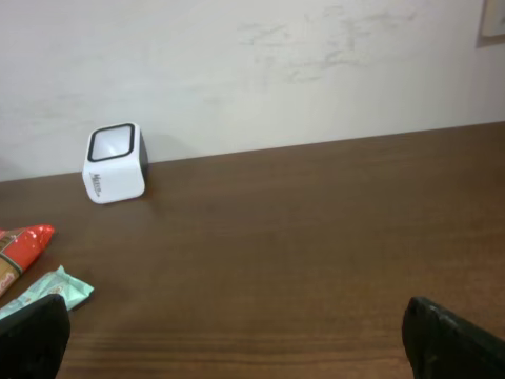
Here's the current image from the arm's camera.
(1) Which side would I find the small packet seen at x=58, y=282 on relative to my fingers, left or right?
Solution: left
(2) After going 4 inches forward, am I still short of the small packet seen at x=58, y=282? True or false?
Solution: true
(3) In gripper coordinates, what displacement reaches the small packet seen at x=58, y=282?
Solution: left 6.8 inches; down 5.9 inches; forward 7.5 inches
